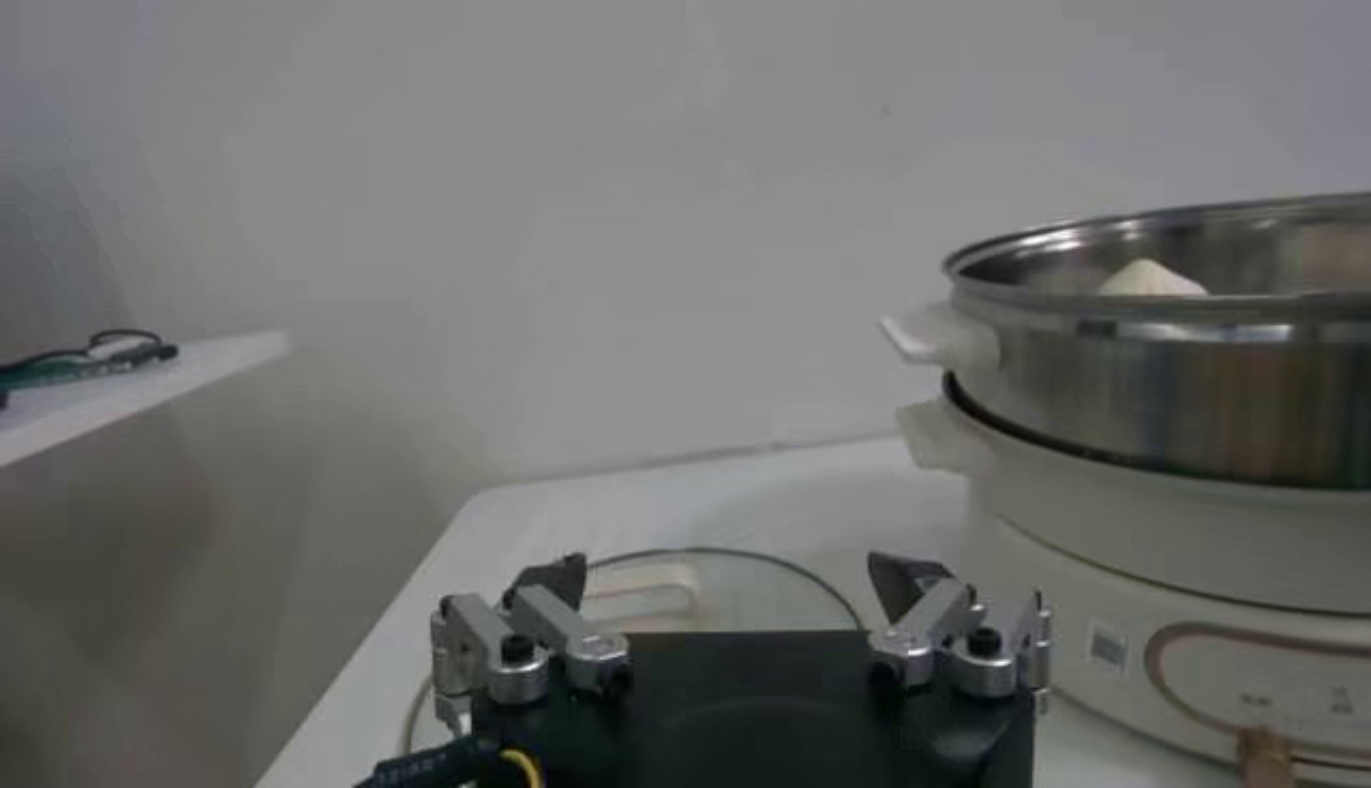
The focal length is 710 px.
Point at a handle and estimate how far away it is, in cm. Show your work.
Position in the image: (935, 337)
Endpoints: (885, 336), (995, 336)
Span in pixels = 995 - 885 = 110 px
Real span ~ 5.7 cm
Depth = focal length * real span / span in pixels = 710 * 5.7 / 110 = 36.8 cm
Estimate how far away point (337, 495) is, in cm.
78.0
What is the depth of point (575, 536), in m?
0.64
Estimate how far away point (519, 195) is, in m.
0.68
